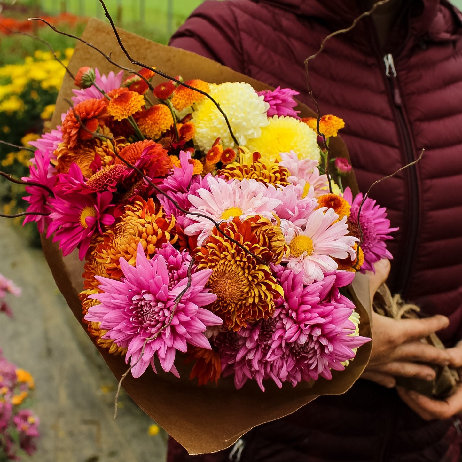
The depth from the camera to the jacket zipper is 91.5 cm.
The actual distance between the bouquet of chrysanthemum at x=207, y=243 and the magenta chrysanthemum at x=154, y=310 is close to 6.6 cm.
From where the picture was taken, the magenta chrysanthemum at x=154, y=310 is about 52.3 cm away.
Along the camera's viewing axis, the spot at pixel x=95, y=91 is 66.5 cm out.
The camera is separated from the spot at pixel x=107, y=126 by 63.4 cm.
